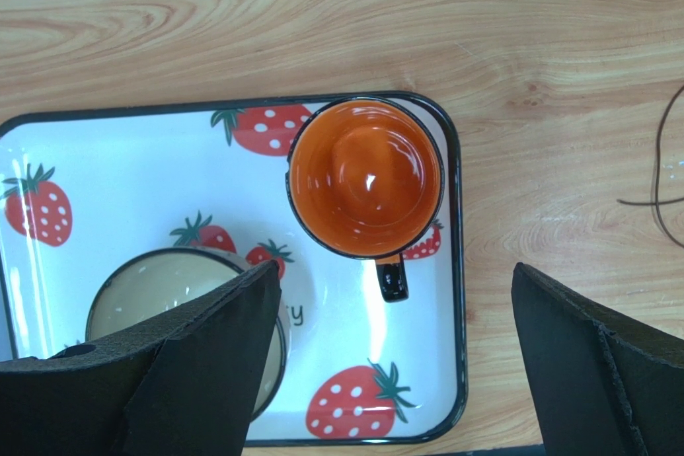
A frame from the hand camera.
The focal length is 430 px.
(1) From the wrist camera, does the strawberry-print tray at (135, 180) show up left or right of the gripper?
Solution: I'm going with left.
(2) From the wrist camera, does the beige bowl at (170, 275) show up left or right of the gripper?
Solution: I'm going with left.
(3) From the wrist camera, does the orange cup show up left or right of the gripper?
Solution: I'm going with left.
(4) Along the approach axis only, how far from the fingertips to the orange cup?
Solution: Roughly 14.7 centimeters.
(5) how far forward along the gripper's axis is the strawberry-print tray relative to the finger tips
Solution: It's 15.2 centimeters.
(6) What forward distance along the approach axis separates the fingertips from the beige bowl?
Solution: About 6.8 centimeters.
